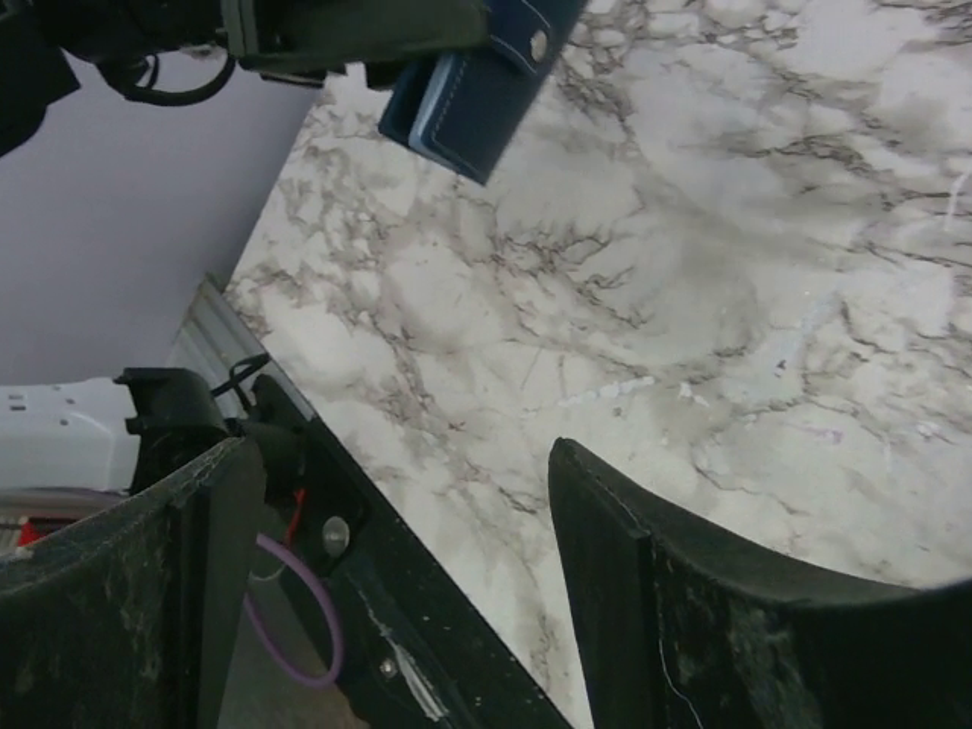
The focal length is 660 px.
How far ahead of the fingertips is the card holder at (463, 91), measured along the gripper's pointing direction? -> I'd say 5.9 in.
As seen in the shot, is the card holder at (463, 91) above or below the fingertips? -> The card holder at (463, 91) appears above the fingertips in the shot.
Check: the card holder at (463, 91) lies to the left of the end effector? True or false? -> False
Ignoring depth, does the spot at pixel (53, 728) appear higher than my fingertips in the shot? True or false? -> False.
